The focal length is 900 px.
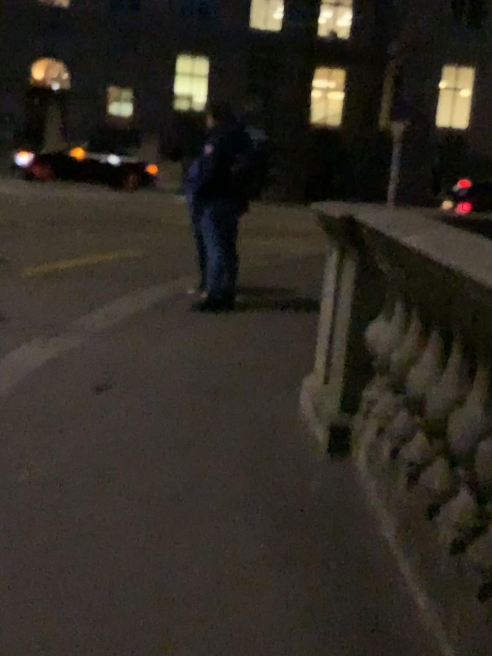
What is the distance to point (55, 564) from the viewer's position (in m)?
2.81

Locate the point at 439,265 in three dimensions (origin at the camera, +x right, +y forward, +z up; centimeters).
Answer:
(54, 249, 17)

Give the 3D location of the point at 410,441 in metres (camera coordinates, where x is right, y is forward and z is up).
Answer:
(0.56, 3.09, -0.39)

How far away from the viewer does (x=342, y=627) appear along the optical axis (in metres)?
2.56

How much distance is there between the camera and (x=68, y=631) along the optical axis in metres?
2.44

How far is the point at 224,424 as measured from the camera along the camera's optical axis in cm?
430

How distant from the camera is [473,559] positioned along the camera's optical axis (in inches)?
95.1

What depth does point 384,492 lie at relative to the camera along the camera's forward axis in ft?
10.7

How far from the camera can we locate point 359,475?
144 inches

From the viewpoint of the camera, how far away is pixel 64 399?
14.9 ft

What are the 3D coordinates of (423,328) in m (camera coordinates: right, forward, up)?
(0.60, 3.07, 0.00)

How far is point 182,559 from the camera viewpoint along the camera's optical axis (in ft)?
9.49
